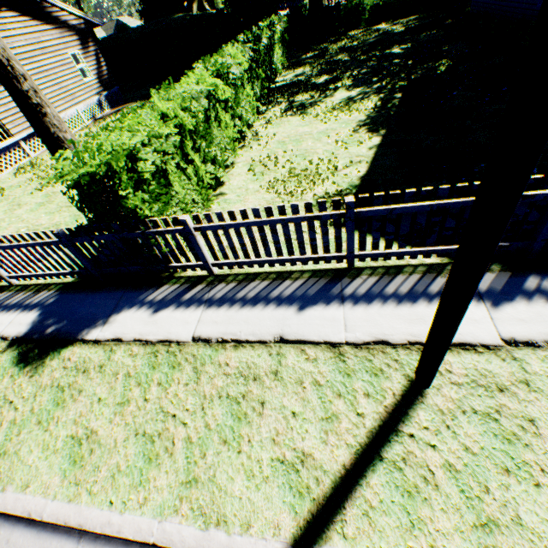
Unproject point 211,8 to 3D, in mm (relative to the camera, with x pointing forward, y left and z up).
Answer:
(63594, 14607, 61706)

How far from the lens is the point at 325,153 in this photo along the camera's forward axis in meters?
7.81

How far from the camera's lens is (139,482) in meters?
2.94

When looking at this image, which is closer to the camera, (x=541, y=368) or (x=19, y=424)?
(x=541, y=368)

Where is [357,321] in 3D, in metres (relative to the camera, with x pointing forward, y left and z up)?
(3.75, -1.14, -0.65)

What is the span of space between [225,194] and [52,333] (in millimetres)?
4801

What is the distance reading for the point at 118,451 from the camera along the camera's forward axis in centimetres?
320

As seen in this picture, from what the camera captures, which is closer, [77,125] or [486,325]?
[486,325]

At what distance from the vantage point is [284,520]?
2486 mm

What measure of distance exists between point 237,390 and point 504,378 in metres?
2.97

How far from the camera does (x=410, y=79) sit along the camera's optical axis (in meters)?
10.7

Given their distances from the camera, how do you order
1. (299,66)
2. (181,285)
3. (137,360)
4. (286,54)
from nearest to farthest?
(137,360)
(181,285)
(299,66)
(286,54)

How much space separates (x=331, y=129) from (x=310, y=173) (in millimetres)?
2884

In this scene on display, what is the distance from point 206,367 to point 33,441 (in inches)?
91.9

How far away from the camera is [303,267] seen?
4824 mm

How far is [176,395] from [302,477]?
1811mm

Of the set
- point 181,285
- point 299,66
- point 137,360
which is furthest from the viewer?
point 299,66

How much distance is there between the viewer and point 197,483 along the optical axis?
111 inches

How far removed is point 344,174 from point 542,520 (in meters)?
6.32

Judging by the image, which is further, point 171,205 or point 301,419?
point 171,205

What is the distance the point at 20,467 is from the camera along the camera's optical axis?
331cm

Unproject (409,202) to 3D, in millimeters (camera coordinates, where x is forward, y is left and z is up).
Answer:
(3658, -1812, 955)

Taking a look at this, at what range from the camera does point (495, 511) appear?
7.40 feet
